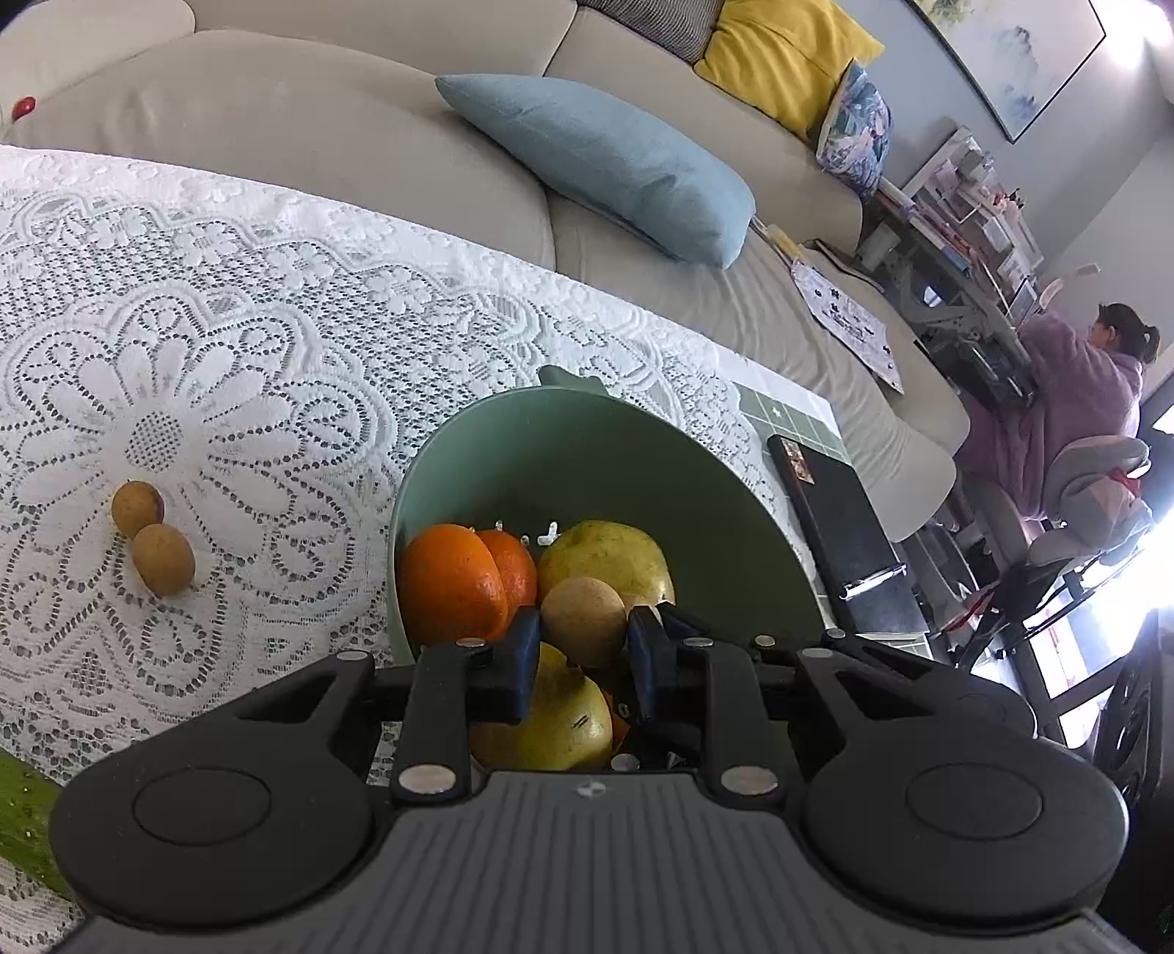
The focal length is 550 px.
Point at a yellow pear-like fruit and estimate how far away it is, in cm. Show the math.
Location: (617, 555)
Edge pixels: (540, 560), (666, 564)
Apparent size = sqrt((666 - 540)^2 + (564 - 560)^2) = 126 px
Actual size: about 5.4 cm
Depth = focal length * actual size / apparent size = 550 * 5.4 / 126 = 23.6 cm
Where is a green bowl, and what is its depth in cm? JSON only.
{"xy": [527, 459], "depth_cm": 24.3}
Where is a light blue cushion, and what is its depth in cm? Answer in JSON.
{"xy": [593, 147], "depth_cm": 57.3}
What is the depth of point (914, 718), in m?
0.06
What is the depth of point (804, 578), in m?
0.25
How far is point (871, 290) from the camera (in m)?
1.22
